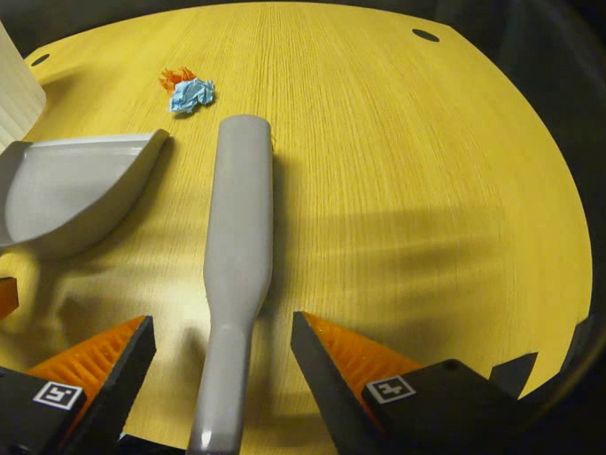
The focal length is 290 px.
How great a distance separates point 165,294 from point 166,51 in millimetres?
342

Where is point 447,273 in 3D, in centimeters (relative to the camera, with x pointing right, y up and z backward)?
(10.6, -3.5, -18.8)

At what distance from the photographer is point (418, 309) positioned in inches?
6.92

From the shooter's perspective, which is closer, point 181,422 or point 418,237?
point 181,422

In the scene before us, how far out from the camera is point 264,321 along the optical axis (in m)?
0.166

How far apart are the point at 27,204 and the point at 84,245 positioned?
99 mm

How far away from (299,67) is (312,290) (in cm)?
25.1

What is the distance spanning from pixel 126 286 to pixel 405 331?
0.186 meters

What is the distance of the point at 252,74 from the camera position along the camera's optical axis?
0.261 metres

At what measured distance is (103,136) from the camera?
0.204m

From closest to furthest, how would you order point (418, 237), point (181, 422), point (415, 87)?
point (181, 422)
point (418, 237)
point (415, 87)

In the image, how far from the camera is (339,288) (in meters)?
0.176

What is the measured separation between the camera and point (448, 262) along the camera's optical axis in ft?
0.628

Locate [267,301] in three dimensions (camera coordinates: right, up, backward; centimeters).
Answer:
(-2.0, -5.0, -17.1)

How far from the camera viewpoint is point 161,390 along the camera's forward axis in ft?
0.456

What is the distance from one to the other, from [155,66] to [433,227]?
347mm

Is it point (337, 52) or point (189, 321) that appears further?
point (337, 52)

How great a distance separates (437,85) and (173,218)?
328 mm

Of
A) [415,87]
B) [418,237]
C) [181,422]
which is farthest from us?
[415,87]

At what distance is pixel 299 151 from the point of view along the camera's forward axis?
0.218m

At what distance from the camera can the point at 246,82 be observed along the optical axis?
0.834 ft

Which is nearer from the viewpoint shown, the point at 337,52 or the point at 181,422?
the point at 181,422

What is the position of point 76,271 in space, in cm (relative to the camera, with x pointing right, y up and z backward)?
(-16.0, -3.8, -16.2)
